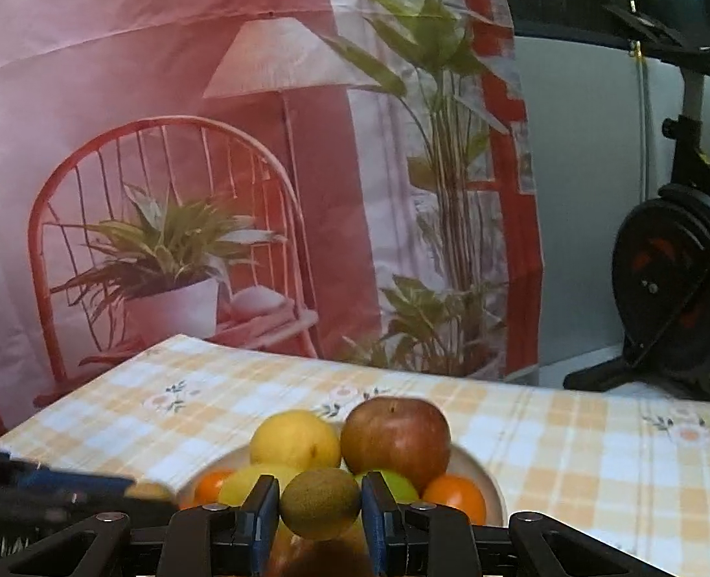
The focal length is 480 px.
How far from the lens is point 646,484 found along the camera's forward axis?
0.25 m

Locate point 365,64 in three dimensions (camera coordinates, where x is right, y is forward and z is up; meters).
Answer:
(0.023, 0.739, 0.372)

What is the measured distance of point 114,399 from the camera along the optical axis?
1.556 feet

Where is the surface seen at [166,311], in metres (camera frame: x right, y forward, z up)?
(-0.276, 0.673, -0.028)

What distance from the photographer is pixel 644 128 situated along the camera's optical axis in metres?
1.31

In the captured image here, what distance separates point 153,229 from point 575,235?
119.0 centimetres

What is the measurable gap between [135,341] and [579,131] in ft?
4.27

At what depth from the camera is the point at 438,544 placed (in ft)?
0.25

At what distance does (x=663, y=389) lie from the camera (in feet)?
3.81

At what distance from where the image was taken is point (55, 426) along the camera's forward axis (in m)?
0.43

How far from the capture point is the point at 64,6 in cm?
51.6

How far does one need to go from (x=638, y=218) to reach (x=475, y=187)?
62.3 cm

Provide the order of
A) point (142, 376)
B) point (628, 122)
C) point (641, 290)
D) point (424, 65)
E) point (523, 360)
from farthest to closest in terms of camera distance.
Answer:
1. point (628, 122)
2. point (641, 290)
3. point (523, 360)
4. point (424, 65)
5. point (142, 376)

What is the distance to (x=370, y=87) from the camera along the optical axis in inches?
29.51

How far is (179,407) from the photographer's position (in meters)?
0.44

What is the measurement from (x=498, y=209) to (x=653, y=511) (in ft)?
2.42

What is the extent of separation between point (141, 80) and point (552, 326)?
1.28 m

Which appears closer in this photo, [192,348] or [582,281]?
[192,348]

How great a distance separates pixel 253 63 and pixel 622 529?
0.71 meters

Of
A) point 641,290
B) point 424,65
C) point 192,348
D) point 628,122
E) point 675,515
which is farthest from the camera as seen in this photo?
point 628,122

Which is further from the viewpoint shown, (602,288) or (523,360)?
(602,288)

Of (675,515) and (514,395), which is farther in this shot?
(514,395)

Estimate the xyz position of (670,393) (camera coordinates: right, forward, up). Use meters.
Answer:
(0.904, 1.141, -0.253)
